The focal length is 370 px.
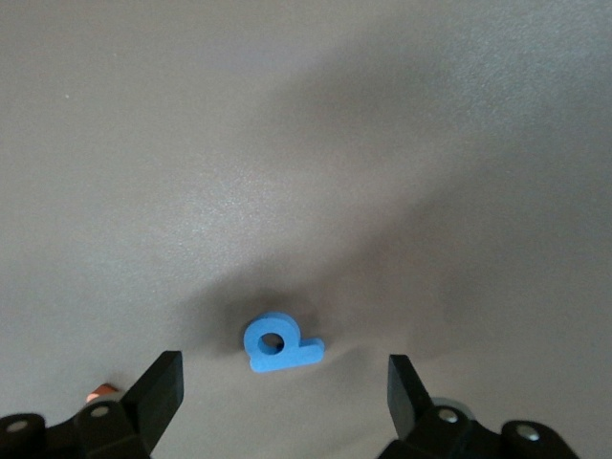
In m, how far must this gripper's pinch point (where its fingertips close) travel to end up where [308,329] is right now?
0.022

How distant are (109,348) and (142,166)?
0.089 meters

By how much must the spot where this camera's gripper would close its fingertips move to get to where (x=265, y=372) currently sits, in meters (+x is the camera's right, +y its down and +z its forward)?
(-0.010, 0.003, 0.010)

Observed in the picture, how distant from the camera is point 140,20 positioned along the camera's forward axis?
0.152 meters

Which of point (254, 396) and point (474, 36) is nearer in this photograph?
point (474, 36)

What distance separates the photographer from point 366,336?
167mm

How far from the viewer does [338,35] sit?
0.147 metres

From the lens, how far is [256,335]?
16.3 centimetres

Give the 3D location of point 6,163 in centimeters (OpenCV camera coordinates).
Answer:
(-13.7, -3.1, 16.6)

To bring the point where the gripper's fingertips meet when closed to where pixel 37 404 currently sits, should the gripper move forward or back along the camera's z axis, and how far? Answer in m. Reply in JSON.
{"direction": "forward", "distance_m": 0.021}

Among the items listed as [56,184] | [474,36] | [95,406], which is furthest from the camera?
[56,184]

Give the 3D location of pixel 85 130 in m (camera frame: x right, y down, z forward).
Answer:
(-0.098, -0.045, 0.161)

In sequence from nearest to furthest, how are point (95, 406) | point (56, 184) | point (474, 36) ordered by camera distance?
point (95, 406)
point (474, 36)
point (56, 184)

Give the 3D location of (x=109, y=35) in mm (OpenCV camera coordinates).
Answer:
(-83, -83, 154)

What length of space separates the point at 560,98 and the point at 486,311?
0.092 m

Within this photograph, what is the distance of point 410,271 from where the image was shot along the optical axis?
161 mm

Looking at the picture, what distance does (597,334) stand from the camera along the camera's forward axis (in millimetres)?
159

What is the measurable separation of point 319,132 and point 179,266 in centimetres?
8.6

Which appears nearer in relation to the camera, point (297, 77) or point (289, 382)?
point (297, 77)

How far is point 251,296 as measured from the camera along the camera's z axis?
6.62 inches

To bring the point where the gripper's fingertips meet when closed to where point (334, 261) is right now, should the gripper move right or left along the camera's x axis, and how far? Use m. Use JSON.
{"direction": "right", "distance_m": 0.021}

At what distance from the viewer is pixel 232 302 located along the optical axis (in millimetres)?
169

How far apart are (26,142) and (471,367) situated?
223 millimetres

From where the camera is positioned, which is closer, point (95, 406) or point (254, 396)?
point (95, 406)

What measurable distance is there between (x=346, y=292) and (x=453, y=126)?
0.082 metres

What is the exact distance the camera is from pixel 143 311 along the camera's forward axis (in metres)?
0.173

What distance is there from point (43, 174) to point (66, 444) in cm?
11.9
